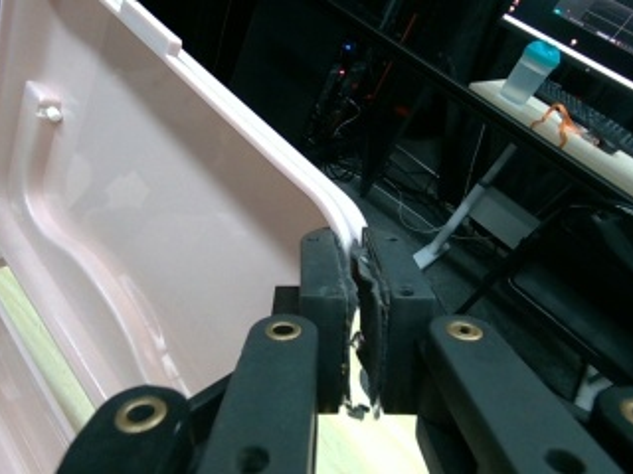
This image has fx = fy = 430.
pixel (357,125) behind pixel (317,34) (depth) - 0.60 m
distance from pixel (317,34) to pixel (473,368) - 1.57 m
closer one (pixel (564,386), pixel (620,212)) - Pixel (620,212)
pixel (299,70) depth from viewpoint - 1.55 m
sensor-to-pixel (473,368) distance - 0.06 m
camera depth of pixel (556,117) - 1.16 m
